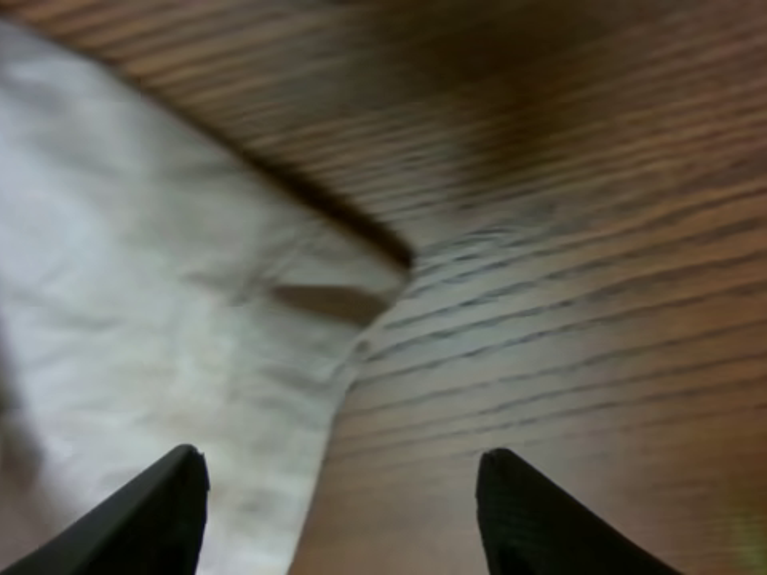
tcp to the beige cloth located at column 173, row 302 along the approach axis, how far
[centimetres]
6.2
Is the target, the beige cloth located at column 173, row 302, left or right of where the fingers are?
left
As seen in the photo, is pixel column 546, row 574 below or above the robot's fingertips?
below
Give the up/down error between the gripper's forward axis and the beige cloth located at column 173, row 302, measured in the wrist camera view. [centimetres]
up: 0.4
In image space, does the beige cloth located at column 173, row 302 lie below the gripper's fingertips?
no
